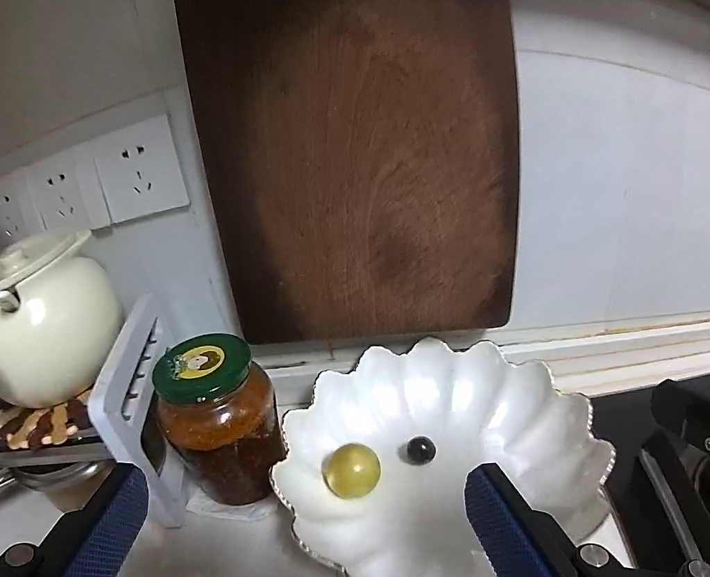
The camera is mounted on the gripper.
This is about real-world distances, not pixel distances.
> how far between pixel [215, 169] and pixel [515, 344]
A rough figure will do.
37 cm
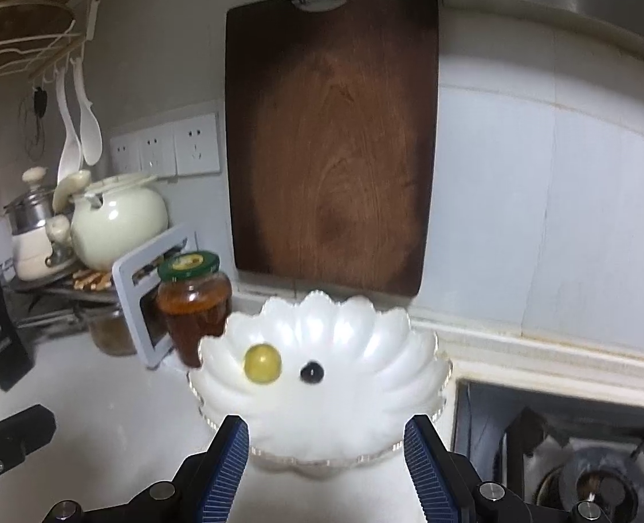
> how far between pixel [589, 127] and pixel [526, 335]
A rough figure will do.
30 cm
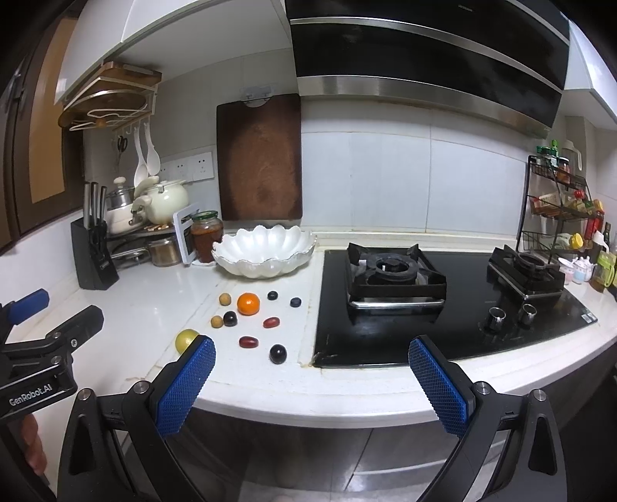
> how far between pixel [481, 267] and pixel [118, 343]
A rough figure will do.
93 cm
